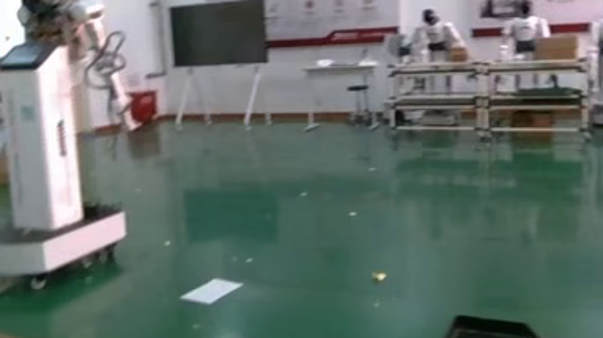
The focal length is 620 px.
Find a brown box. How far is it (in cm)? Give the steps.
Position in the image: (558, 47)
Edge pixels: (536, 47), (578, 47)
Size in pixels = 578 - 536 = 42 px
Physical size ≈ 40.9 cm
Depth = focal length × physical size / size in pixels = 620 × 40.9 / 42 = 603.8 cm
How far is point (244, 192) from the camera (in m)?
4.66
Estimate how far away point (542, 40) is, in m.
6.33
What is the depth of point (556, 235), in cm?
340.9
